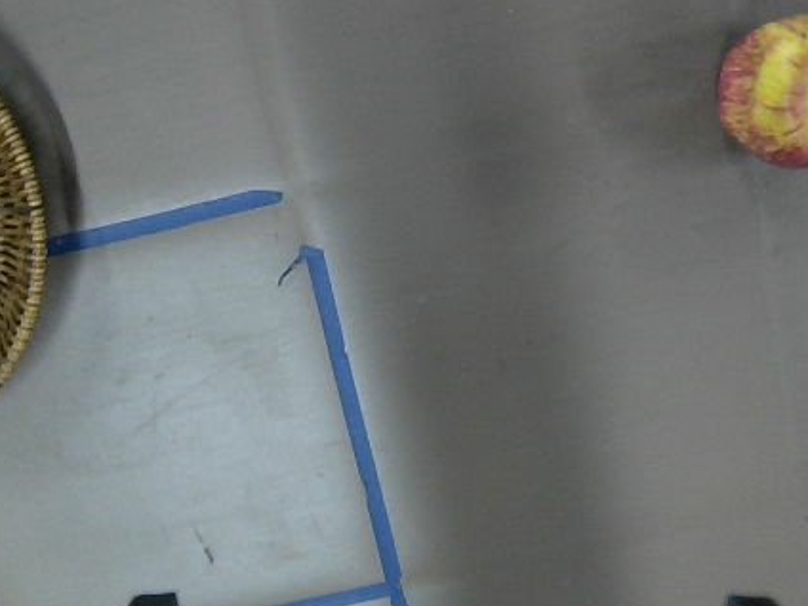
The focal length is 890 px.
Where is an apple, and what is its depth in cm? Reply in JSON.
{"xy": [805, 82], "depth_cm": 40.0}
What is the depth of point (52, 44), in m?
0.45
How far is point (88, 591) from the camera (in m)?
0.52
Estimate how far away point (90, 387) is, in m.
0.49
